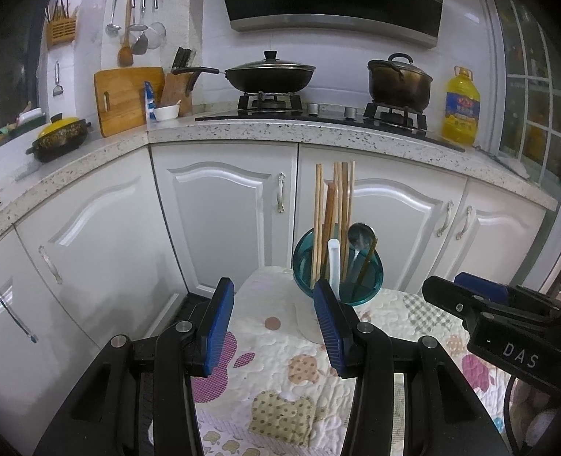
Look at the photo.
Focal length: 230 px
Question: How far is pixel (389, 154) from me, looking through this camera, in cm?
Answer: 42.3 centimeters.

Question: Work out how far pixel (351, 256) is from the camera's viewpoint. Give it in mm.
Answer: 315 millimeters.

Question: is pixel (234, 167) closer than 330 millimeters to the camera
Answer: Nope.

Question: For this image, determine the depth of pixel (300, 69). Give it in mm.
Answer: 585 millimeters.

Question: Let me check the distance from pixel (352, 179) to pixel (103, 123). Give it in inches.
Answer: 33.9 inches.

